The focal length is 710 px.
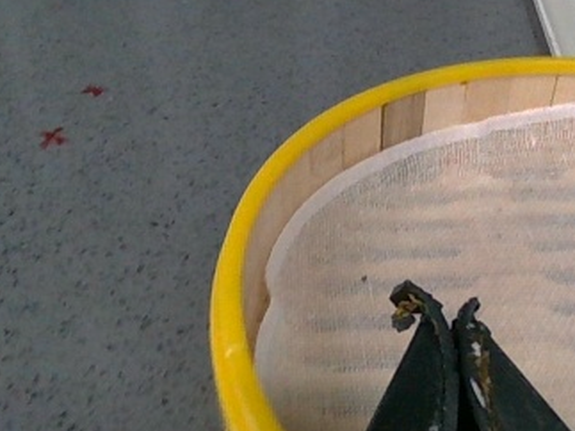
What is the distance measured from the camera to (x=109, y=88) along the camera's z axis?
0.39 meters

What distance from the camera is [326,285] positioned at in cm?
20.8

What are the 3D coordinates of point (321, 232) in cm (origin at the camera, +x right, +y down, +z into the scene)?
(1.1, 0.5, 21.8)

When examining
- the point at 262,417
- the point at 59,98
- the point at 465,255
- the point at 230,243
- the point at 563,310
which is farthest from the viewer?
the point at 59,98

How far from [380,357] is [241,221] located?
0.05 m

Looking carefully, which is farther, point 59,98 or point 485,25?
point 485,25

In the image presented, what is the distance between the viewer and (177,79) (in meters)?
0.40

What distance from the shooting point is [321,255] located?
21.5cm

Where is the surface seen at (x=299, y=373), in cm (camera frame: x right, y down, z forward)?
(0.3, 4.0, 18.2)

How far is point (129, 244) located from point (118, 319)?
4.0 centimetres

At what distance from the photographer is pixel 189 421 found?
211 millimetres

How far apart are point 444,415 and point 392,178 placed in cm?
17.1

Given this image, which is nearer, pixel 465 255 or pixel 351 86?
pixel 465 255

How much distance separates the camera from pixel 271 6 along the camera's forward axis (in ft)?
1.60

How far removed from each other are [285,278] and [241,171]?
12.8 cm

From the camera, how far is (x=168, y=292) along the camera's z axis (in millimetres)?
256

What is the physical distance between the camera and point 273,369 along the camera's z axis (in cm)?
17.5

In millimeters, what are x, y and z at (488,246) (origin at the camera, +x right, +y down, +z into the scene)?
(65, 10, 224)

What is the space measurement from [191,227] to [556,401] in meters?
0.16

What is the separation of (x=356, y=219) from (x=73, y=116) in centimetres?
19.1

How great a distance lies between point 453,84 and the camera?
243 mm

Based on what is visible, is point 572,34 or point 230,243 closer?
point 230,243

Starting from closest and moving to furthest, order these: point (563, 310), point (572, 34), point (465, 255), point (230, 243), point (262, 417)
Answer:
point (262, 417) → point (230, 243) → point (563, 310) → point (465, 255) → point (572, 34)
